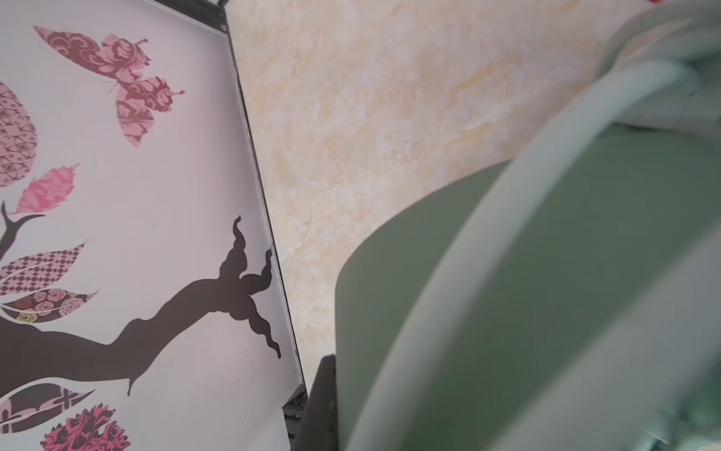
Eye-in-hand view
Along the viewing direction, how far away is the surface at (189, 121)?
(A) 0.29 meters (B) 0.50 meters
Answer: (B) 0.50 meters
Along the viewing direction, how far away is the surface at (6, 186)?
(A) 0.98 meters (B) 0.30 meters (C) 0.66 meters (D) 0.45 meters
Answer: (B) 0.30 meters
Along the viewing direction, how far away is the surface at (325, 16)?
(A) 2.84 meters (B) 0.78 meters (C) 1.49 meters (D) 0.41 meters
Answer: (D) 0.41 meters
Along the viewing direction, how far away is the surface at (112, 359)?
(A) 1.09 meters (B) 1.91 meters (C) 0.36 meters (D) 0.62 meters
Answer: (C) 0.36 meters
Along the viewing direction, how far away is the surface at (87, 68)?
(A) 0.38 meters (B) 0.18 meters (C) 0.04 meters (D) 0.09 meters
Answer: (A) 0.38 meters
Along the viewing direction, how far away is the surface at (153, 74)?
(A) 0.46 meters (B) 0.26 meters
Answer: (A) 0.46 meters
